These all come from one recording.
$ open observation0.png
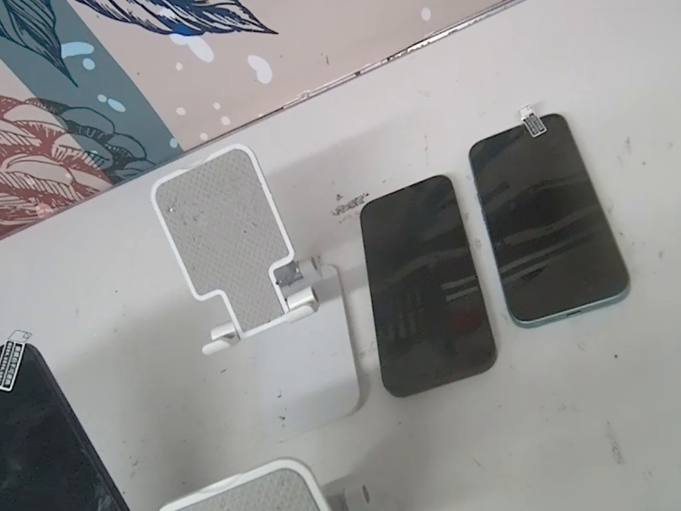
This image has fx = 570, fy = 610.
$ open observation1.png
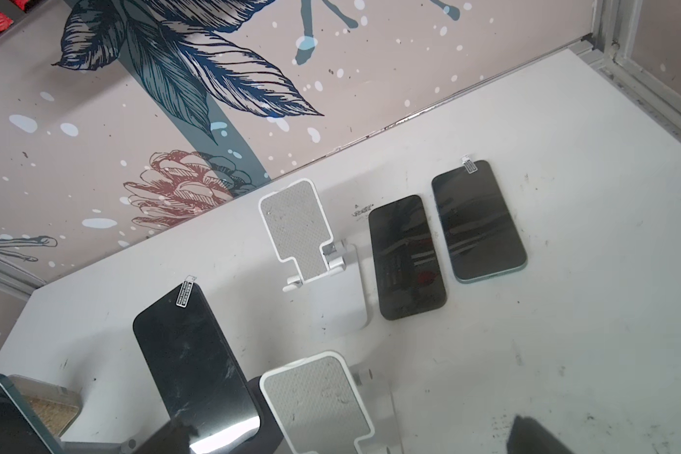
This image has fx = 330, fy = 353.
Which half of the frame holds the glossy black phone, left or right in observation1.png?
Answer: Right.
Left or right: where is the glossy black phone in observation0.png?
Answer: Right.
